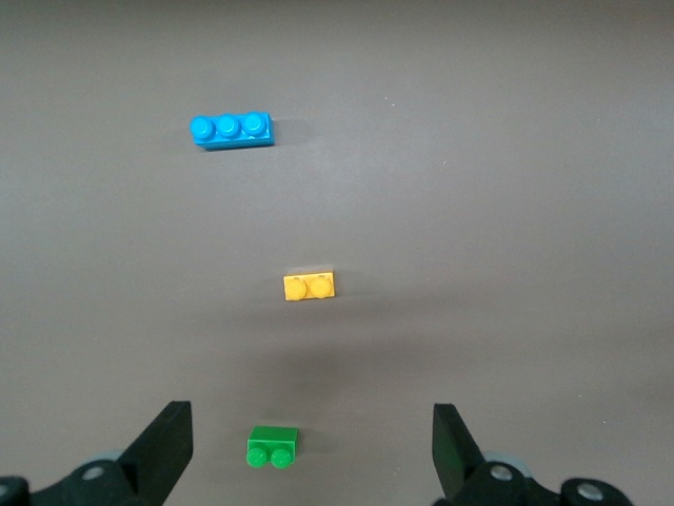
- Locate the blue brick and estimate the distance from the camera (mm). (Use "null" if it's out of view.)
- (231, 130), 487 mm
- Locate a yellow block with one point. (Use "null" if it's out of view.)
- (310, 286)
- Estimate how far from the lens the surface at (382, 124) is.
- 533 mm.
